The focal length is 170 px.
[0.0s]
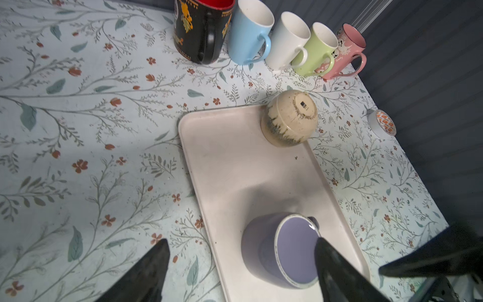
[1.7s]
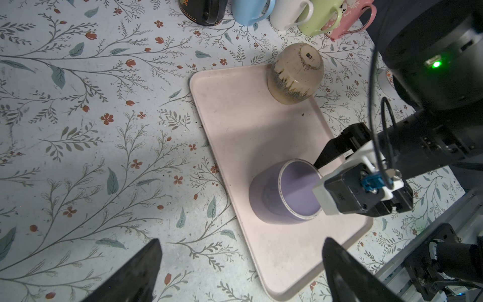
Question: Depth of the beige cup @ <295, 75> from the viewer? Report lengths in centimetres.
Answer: Roughly 30.7 centimeters from the viewpoint.

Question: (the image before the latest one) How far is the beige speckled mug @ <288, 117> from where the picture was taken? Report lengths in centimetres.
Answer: I'd estimate 29.6 centimeters.

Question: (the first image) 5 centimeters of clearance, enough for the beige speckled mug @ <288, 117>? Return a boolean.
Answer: False

